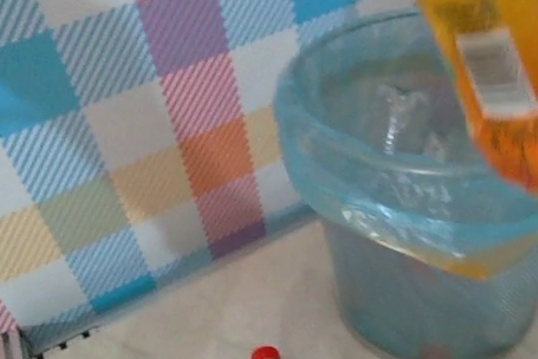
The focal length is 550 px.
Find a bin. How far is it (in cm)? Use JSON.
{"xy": [422, 290], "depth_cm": 46.0}
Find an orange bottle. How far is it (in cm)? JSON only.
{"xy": [519, 27], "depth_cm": 16.3}
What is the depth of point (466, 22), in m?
0.170
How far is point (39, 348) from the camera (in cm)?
68.1
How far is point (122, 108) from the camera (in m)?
0.589
